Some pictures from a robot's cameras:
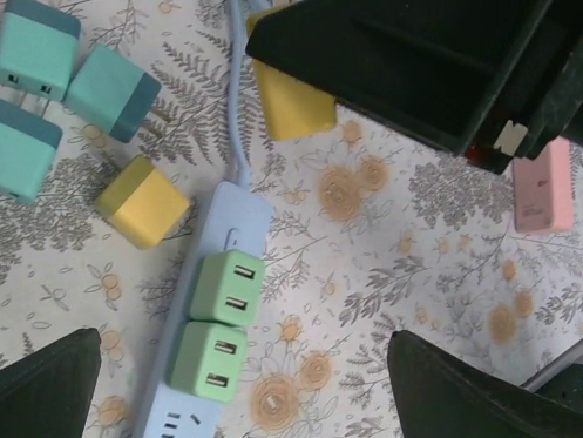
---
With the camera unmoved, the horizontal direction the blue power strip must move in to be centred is right.
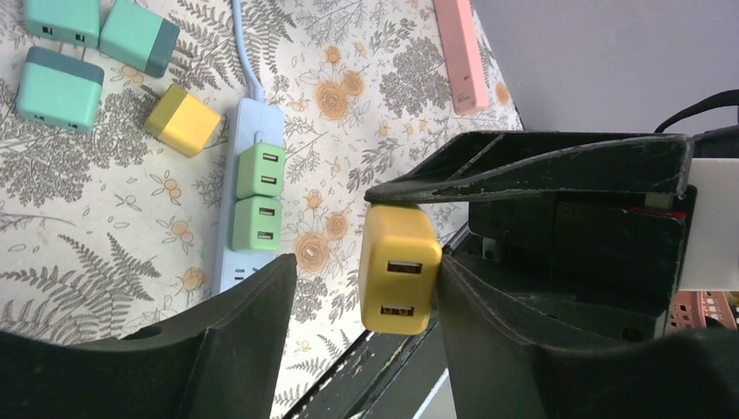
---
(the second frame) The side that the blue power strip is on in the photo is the left.
